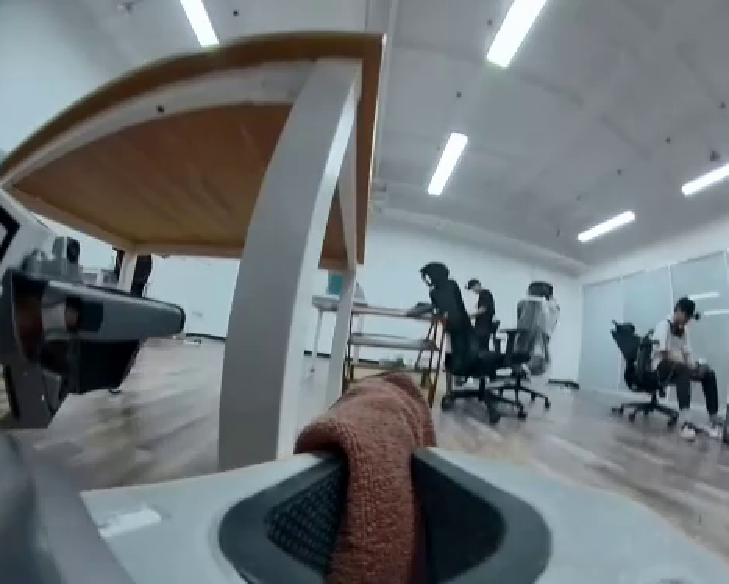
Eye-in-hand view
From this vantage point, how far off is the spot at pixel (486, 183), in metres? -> The depth is 4.091 metres.
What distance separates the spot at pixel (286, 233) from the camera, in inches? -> About 6.9 inches.
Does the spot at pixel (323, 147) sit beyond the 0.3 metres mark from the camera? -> No.
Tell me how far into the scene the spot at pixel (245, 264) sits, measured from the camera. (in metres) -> Estimated at 0.172 metres.
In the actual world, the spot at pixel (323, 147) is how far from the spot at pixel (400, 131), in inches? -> About 159.0 inches apart.
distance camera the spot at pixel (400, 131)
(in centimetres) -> It's 339.4 centimetres away.
